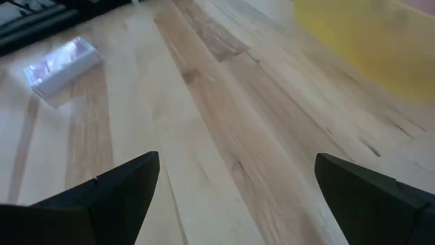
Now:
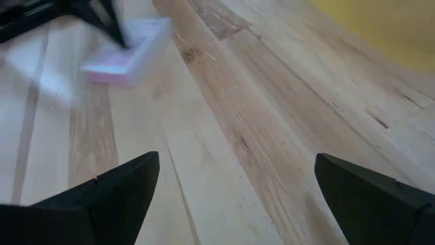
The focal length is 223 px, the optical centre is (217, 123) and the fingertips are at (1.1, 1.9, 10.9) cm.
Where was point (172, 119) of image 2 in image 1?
[171, 138]
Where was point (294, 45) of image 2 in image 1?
[291, 71]
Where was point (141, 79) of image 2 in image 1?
[141, 97]
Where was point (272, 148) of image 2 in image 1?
[268, 173]
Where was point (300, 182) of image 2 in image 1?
[295, 208]
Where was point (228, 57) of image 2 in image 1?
[227, 79]
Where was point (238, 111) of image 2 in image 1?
[236, 134]
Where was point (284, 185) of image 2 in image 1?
[280, 211]
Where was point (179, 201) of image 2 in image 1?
[172, 214]
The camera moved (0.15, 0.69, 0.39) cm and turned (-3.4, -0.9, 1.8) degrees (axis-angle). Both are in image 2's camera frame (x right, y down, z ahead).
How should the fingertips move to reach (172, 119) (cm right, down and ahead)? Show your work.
Same point in image 1: (171, 138)
Lens distortion: small
Corrected for the turn = (171, 138) rotated by (3.4, 0.9, -1.8) degrees = (175, 126)
Parallax in y = 126 - 119 = 7 px, too small to triangulate
Estimated depth: about 19.1 cm
Right of the camera = (x - centre x) * depth / focal length = (172 - 217) * 19.1 / 223 = -3.9 cm
Down from the camera = (y - centre y) * depth / focal length = (119 - 123) * 19.1 / 223 = -0.3 cm
Offset = (right, down, depth) - fingertips = (-3.9, -0.3, 19.1) - (1.1, 1.9, 10.9) = (-5.0, -2.2, 8.2) cm
Between the fingers? no
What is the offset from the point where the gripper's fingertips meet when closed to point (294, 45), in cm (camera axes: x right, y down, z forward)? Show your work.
Same point in image 1: (291, 71)
Lens distortion: small
Corrected for the turn = (291, 71) rotated by (3.4, 0.9, -1.8) degrees = (294, 54)
Parallax in y = 54 - 45 = 9 px, too small to triangulate
Estimated depth: about 20.3 cm
Right of the camera = (x - centre x) * depth / focal length = (294 - 217) * 20.3 / 223 = 7.0 cm
Down from the camera = (y - centre y) * depth / focal length = (45 - 123) * 20.3 / 223 = -7.1 cm
Offset = (right, down, depth) - fingertips = (7.0, -7.1, 20.3) - (1.1, 1.9, 10.9) = (5.9, -9.0, 9.4) cm
Between the fingers? no
